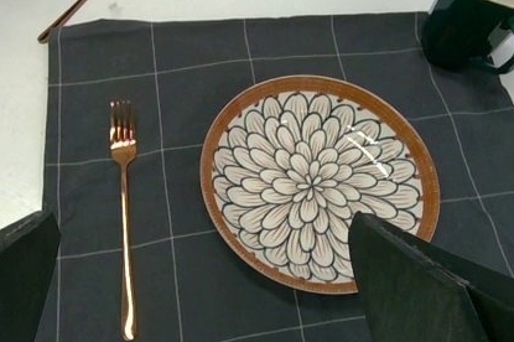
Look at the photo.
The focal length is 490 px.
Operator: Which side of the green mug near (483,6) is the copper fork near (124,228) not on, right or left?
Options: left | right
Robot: right
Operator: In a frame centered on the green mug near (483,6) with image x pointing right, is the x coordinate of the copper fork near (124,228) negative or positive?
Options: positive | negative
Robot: negative
